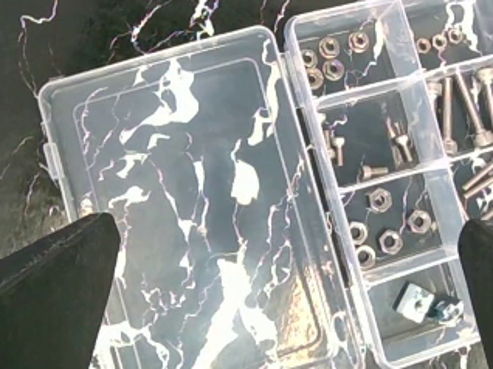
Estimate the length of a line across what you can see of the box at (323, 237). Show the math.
Real span ~ 20.6 cm
Edges: (261, 28), (363, 368)
Span in pixels = sqrt((363 - 261)**2 + (368 - 28)**2) = 355 px
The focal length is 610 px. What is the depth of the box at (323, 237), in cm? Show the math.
Distance = focal length * real span / span in pixels = 610 * 20.6 / 355 = 35.4 cm
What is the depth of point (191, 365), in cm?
34.1
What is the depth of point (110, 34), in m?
0.351
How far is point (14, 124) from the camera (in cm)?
33.8
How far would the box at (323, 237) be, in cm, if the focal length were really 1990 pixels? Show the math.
Distance = focal length * real span / span in pixels = 1990 * 20.6 / 355 = 115.5 cm
